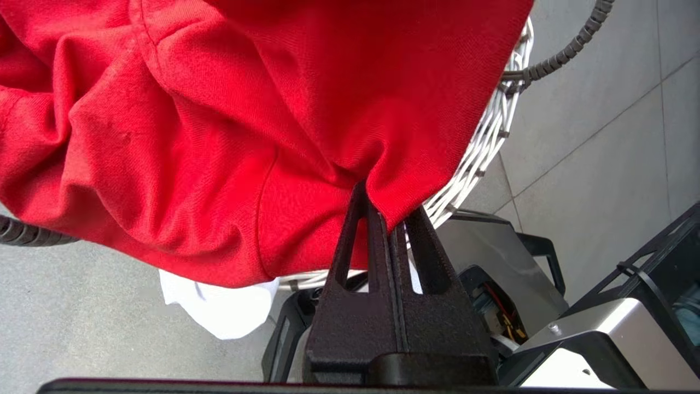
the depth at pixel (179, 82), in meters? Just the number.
0.14
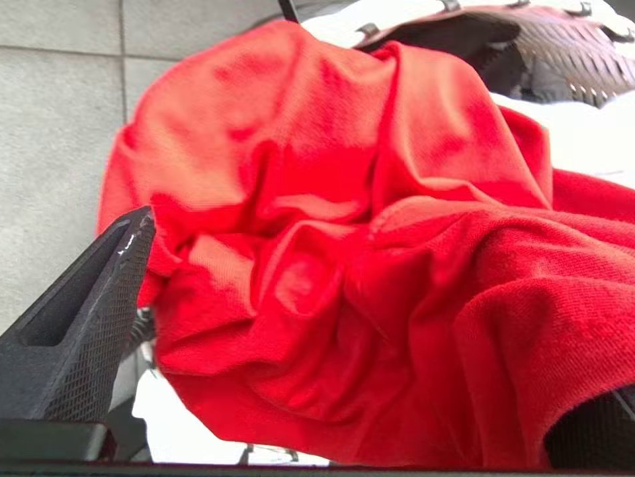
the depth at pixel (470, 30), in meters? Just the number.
0.28
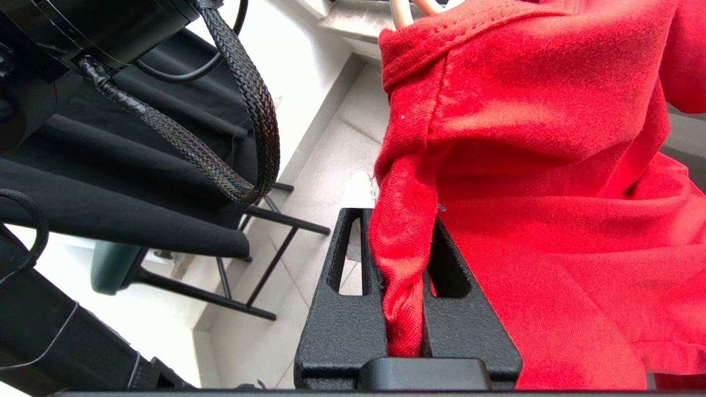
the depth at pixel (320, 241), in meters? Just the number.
1.35
